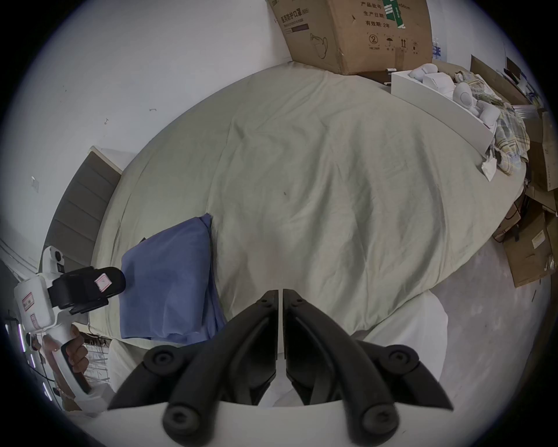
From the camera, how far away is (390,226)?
162 mm

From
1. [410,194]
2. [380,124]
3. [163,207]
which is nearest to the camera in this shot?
[410,194]

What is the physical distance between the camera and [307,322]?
6.9 centimetres

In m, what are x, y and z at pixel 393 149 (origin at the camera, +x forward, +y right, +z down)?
(0.203, 0.180, -0.117)

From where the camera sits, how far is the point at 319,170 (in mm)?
227

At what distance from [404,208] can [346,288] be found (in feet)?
0.394

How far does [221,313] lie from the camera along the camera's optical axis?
0.180m

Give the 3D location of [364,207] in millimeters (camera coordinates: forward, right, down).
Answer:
(182, 104, -20)

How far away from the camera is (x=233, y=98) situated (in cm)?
52.7

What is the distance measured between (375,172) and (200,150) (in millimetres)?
407

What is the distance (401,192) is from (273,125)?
0.932ft

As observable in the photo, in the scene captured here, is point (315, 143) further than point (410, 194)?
Yes

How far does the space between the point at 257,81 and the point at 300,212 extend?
0.731 metres

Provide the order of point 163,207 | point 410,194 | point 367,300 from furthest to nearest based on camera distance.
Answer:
point 163,207 > point 410,194 > point 367,300

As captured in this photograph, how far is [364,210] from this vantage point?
0.591 ft

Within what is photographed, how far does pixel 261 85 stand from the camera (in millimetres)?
512

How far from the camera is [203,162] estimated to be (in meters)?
0.346

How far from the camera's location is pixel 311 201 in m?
0.209

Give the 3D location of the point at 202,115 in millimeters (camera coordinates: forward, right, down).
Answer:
(555, -325, -459)

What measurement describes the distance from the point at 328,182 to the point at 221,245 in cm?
17.3

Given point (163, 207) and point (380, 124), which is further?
point (163, 207)

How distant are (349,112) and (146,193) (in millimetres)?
604

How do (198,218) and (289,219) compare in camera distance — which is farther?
(198,218)
